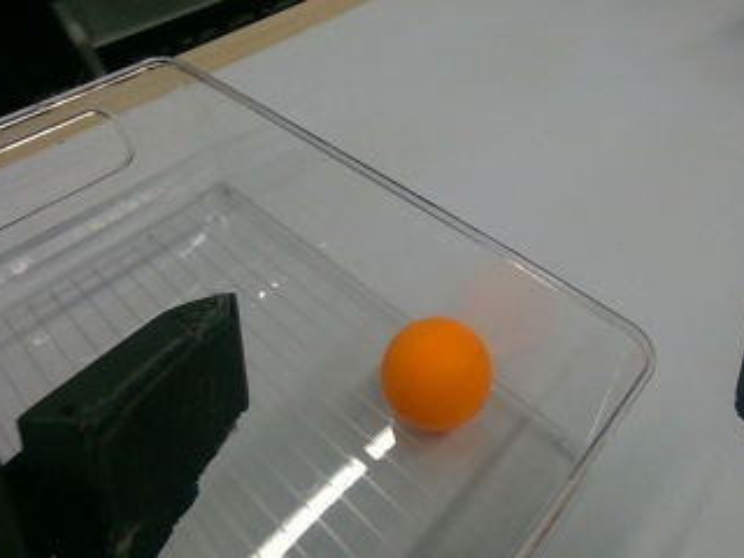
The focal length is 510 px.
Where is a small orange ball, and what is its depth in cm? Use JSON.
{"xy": [438, 359], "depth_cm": 16.8}
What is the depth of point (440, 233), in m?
0.165
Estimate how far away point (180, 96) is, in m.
0.251
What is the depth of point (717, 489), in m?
0.178
